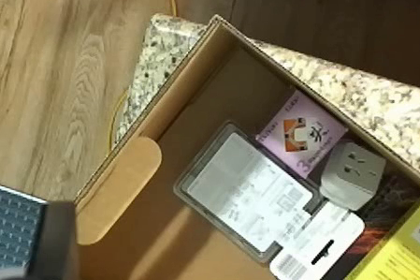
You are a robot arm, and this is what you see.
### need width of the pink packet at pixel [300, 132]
6.1 centimetres

